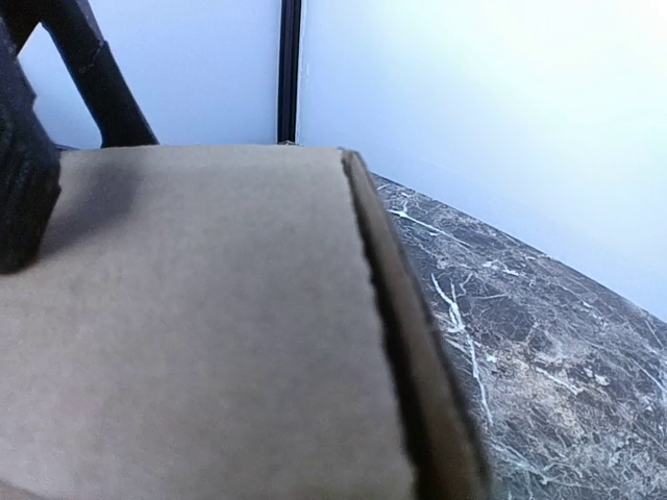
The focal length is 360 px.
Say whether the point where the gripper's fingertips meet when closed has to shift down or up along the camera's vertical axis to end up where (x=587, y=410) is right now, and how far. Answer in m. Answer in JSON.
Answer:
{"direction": "down", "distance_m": 0.070}

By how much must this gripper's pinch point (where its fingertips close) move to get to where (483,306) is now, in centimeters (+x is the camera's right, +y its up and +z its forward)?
(14.6, 0.0, 21.1)

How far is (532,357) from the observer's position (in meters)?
0.250

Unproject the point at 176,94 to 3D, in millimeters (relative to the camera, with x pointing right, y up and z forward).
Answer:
(-266, 283, 566)

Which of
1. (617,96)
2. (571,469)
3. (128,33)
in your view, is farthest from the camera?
(128,33)

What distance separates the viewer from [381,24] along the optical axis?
0.502 meters

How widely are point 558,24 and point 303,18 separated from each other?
49.2cm

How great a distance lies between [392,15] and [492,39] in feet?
0.586

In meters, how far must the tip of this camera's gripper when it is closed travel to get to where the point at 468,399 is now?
0.168

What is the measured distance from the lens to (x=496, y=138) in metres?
0.432

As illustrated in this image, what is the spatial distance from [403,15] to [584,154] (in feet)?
1.112

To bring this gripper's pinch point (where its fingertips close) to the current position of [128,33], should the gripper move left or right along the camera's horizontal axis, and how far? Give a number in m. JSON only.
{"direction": "left", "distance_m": 0.323}

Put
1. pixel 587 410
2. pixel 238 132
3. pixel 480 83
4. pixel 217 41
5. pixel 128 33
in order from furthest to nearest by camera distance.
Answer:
pixel 238 132
pixel 217 41
pixel 128 33
pixel 480 83
pixel 587 410

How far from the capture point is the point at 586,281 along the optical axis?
348 millimetres

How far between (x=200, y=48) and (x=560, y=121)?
1.946 ft

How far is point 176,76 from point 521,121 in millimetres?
562

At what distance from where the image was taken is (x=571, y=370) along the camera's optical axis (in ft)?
0.777

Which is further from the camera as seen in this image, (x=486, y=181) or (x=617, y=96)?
(x=486, y=181)

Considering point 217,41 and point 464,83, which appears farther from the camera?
point 217,41

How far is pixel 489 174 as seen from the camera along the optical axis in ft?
1.499

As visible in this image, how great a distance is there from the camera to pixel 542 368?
241 mm

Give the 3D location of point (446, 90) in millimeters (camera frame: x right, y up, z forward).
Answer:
(179, 235, 464)

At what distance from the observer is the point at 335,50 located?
1.944 ft

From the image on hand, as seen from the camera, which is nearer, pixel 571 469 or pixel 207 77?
pixel 571 469

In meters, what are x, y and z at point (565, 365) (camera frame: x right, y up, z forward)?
(0.203, -0.096, 0.242)

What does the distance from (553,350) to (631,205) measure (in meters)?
0.228

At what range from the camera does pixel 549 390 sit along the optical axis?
8.74 inches
